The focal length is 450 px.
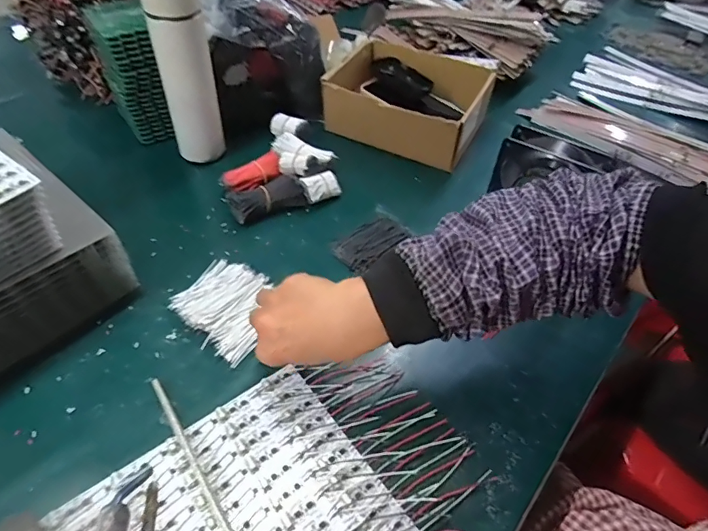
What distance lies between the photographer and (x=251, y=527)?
0.35 metres

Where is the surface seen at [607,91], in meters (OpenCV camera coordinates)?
(0.472, -0.325, 0.845)

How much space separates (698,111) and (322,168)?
673 mm

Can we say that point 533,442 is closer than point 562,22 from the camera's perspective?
Yes

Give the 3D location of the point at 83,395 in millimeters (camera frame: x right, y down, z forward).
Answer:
(-250, 120, 417)

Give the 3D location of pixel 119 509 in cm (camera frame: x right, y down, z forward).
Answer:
(-10.4, 10.9, 20.1)

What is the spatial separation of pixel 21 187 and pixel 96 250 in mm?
90

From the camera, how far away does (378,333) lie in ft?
1.07

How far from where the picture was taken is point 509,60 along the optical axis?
0.80 metres

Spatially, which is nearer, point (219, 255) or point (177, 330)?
point (177, 330)

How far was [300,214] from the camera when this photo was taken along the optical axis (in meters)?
0.60

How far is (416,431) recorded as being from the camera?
407 millimetres

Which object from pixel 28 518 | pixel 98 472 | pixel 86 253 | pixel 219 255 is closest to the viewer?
pixel 28 518

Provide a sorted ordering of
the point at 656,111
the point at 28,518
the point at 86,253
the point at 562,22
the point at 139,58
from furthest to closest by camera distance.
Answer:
the point at 562,22, the point at 656,111, the point at 139,58, the point at 86,253, the point at 28,518

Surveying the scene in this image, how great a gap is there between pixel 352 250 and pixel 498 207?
216mm

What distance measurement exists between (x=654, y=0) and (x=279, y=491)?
4.979 feet

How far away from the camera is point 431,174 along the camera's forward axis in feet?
2.18

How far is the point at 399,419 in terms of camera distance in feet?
1.35

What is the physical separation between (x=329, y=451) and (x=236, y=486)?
0.265 feet

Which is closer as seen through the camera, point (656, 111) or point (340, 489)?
point (340, 489)

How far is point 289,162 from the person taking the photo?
606mm

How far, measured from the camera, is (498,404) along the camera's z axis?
43.1 cm

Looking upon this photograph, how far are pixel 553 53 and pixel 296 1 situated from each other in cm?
58.9
